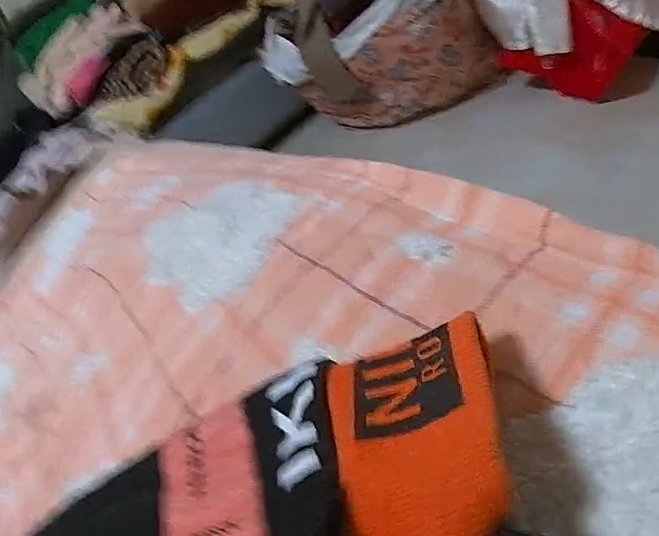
How far into the scene is the spot at (x=478, y=11), counting from the camera? A rough figure will do. ~111 cm
How much distance separates the camera from the red bag at (x=590, y=44)? A rough figure will do. ~94 cm
How much farther from the camera is the spot at (x=11, y=153) than the spot at (x=534, y=128)? A rough figure will do. ~41 cm
the depth at the patterned bag at (x=401, y=51)? A rough figure will do. ~112 cm
Using depth, how far is the red bag at (x=590, y=44) from the spot at (x=334, y=43)? A rough figure will do. ~59 cm
